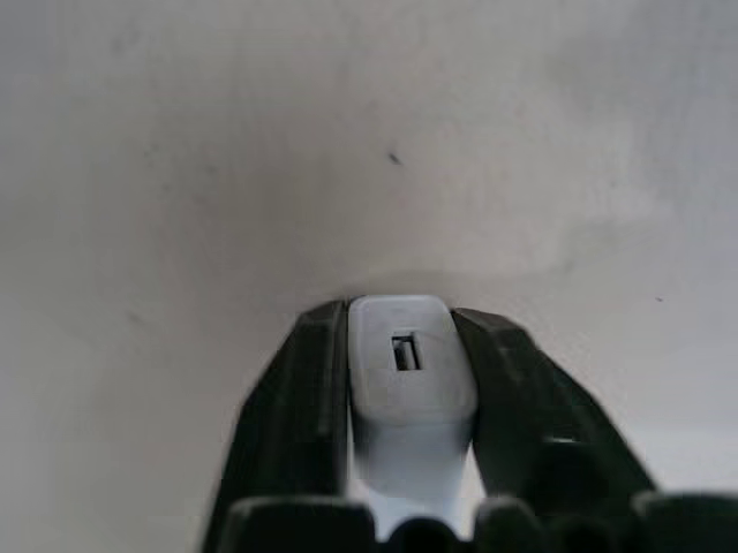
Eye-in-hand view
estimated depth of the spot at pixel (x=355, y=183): 9.2 centimeters.
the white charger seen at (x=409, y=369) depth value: 8.6 centimeters.
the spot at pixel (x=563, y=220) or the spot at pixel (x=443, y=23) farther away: The spot at pixel (x=563, y=220).
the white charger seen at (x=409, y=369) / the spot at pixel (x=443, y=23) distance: 6.2 centimeters.
